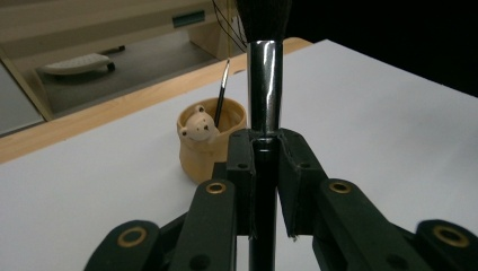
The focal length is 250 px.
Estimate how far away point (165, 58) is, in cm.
190.7
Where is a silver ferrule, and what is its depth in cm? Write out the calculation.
Location: (264, 50)
Endpoints: (264, 41), (264, 137)
Span in pixels = 137 - 41 = 96 px
Real span ≈ 3.2 cm
Distance = focal length × real span / span in pixels = 250 × 3.2 / 96 = 8.3 cm
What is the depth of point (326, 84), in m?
0.463
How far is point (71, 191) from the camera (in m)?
0.293
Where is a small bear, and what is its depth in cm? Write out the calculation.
Location: (200, 130)
Endpoints: (189, 118), (215, 136)
Span in pixels = √((215 - 189)² + (136 - 118)²) = 32 px
Real span ≈ 3.1 cm
Distance = focal length × real span / span in pixels = 250 × 3.1 / 32 = 24.2 cm
